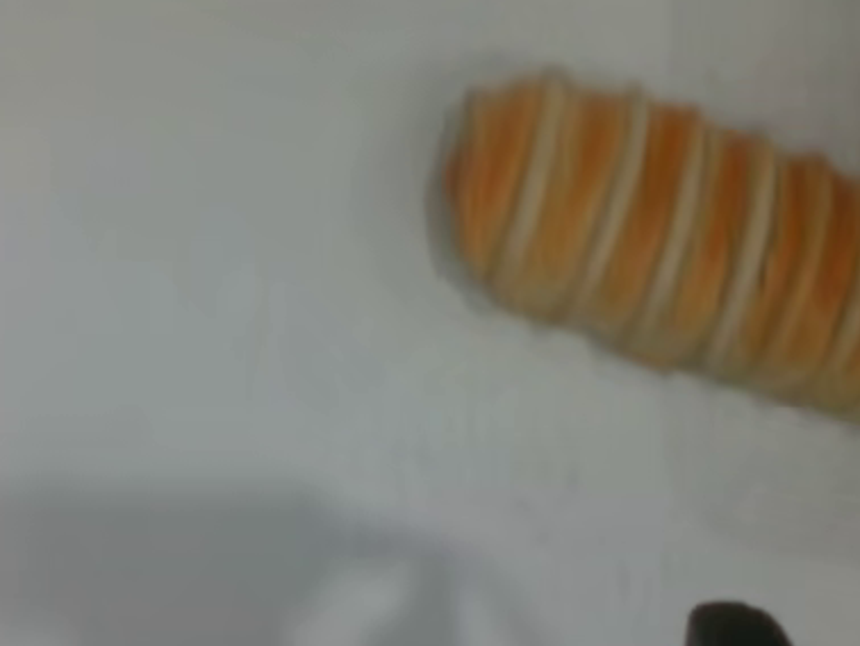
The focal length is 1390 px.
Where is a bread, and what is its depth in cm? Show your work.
Position in the image: (651, 228)
Edges: (674, 366), (760, 139)
Apparent span = sqrt((760 - 674)^2 + (366 - 139)^2) = 243 px
True span ≈ 5.6 cm
Distance = focal length * true span / apparent span = 1390 * 5.6 / 243 = 32.0 cm
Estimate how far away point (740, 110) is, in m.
0.36
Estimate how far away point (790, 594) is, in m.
0.34
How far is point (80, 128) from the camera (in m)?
0.33
